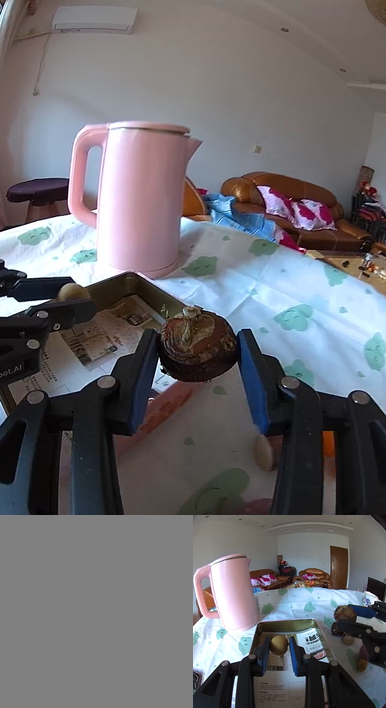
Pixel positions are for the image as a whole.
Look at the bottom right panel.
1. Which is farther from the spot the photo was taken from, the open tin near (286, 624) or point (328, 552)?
Point (328, 552).
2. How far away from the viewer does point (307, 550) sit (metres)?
Approximately 3.52 m.
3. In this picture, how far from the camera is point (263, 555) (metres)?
Approximately 3.11 m.
